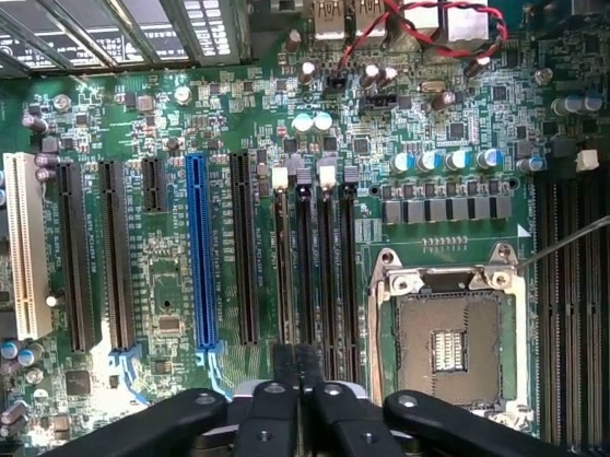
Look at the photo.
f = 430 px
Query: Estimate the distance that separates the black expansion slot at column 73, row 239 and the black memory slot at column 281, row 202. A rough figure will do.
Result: 10 centimeters.
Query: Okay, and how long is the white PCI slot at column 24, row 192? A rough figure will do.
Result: 9 centimeters.
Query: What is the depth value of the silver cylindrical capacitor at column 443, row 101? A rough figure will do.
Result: 20 centimeters.
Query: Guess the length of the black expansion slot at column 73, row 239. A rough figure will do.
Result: 9 centimeters.
